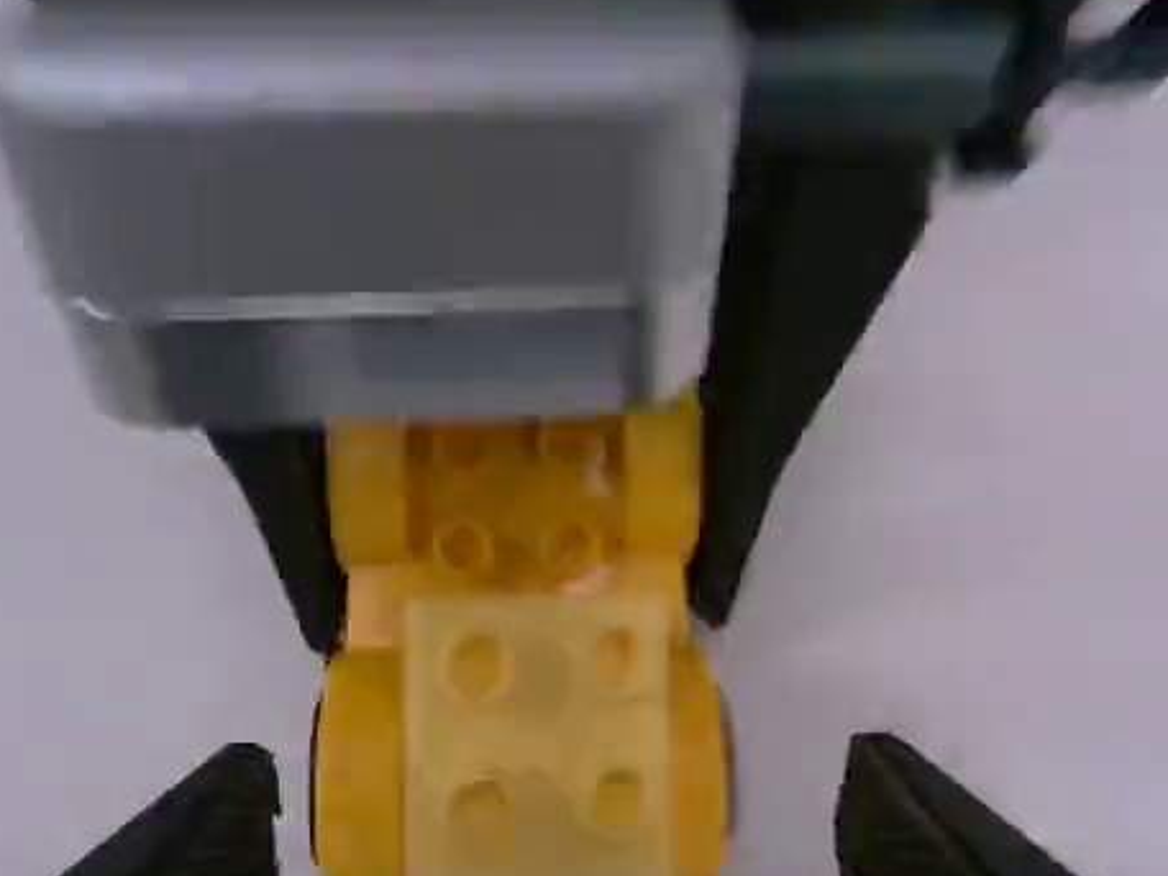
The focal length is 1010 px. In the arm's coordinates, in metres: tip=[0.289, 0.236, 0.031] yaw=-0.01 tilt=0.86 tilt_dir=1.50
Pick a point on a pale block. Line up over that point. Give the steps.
Pale block: pixel (536, 785)
Spot straight below the gripper: (551, 810)
Gap right in the picture ≈ -0.002 m
Gap up in the picture ≈ 0.003 m
Picture right, in the arm's axes = (cos(yaw), sin(yaw)) = (cos(-0.01), sin(-0.01)) = (1.000, -0.010)
Picture up, in the arm's axes = (-sin(yaw), cos(yaw)) = (0.010, 1.000)
Move = gap right × picture right + gap up × picture up = -0.002 × (1.000, -0.010) + 0.003 × (0.010, 1.000) = (-0.002, 0.003) m
Target = tip + move = (0.289, 0.236) + (-0.002, 0.003) = (0.287, 0.239) m
Length of the move = √((-0.002)² + 0.003²) = 0.004 m
Lined up already (within 0.02 m)? 0.004 < 0.02, so yes
